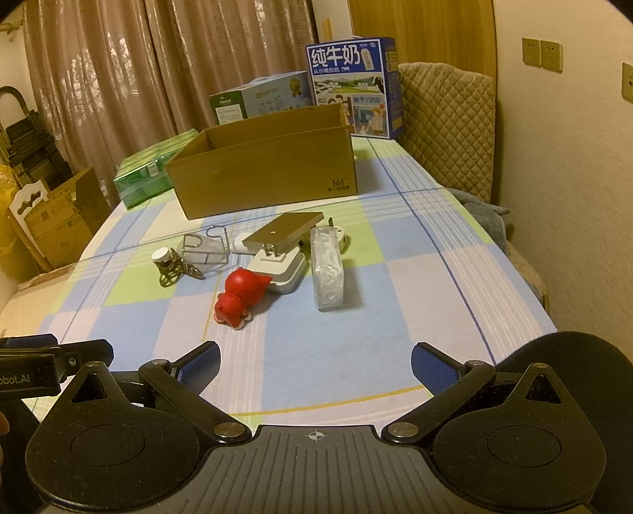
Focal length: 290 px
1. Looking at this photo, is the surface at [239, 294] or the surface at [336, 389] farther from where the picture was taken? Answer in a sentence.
My answer is the surface at [239, 294].
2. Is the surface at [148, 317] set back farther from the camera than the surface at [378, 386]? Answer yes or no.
Yes.
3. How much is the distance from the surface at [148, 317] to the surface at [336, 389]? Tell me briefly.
Looks like 274 mm.
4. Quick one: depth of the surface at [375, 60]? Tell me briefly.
Roughly 561 mm from the viewpoint.
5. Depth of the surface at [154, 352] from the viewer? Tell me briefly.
Roughly 308 mm.
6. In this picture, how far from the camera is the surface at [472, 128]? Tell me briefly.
Looks like 759 mm.
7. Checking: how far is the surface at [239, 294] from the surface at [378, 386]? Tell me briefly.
roughly 175 mm
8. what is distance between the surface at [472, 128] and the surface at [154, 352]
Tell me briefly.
roughly 990 mm
